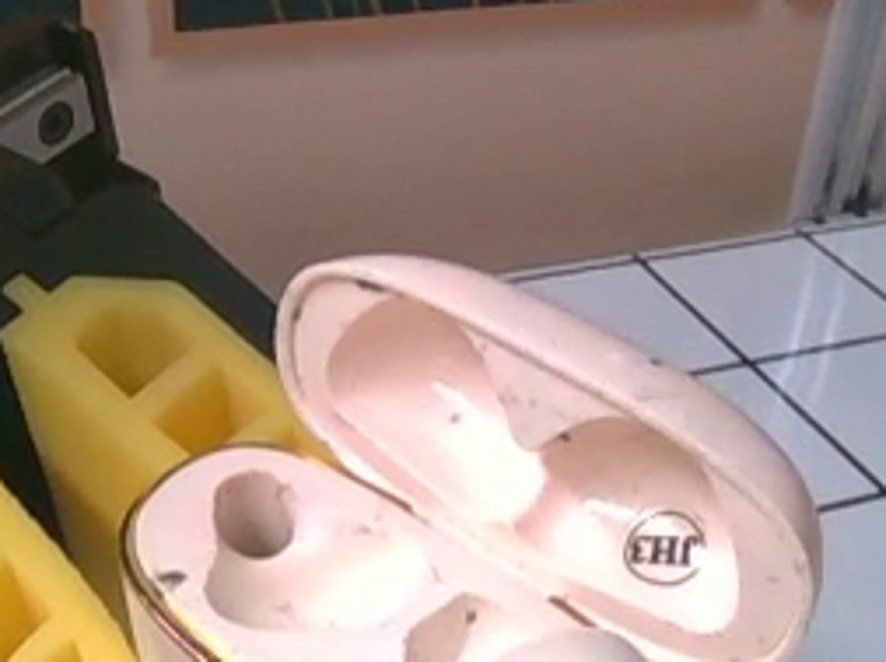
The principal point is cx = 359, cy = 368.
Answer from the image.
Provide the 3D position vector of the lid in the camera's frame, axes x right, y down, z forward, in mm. (19, 8, 120)
